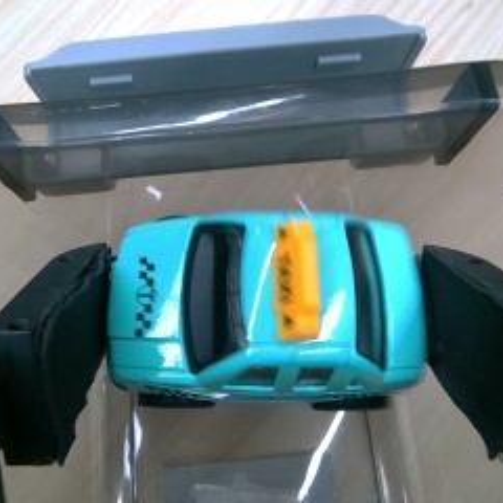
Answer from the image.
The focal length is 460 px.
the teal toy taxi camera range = 0.08m
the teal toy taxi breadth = 0.04m
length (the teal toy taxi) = 0.06m
